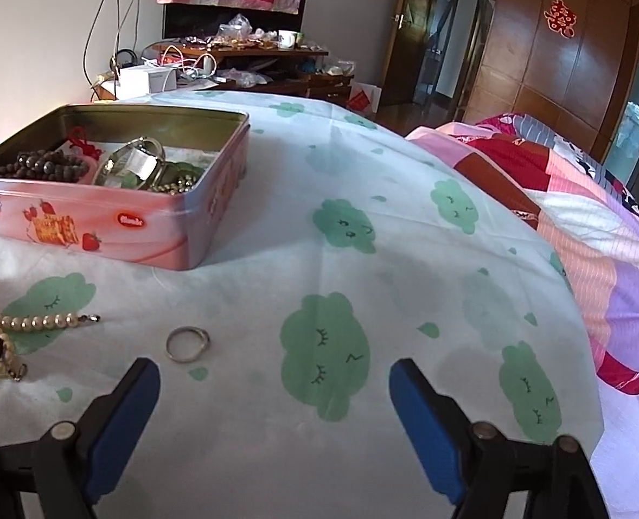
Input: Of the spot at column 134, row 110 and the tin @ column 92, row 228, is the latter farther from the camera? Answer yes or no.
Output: no
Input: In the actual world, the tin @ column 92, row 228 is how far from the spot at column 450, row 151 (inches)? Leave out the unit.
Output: 21.9
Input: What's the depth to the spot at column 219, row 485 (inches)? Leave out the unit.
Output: 3.7
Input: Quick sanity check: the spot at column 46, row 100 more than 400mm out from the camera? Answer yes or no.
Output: yes
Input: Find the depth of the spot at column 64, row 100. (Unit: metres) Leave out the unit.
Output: 1.020
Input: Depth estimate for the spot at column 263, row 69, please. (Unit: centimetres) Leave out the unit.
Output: 157.2
